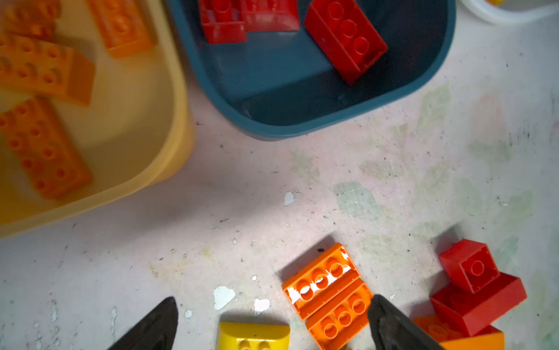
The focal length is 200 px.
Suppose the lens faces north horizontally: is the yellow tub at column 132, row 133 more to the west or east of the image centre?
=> West.
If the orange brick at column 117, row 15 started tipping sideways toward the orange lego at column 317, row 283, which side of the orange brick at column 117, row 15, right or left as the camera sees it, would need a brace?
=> Right.
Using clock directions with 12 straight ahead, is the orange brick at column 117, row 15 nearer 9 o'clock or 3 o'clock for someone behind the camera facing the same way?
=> 9 o'clock.
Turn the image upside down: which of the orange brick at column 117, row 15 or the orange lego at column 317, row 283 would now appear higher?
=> The orange lego.
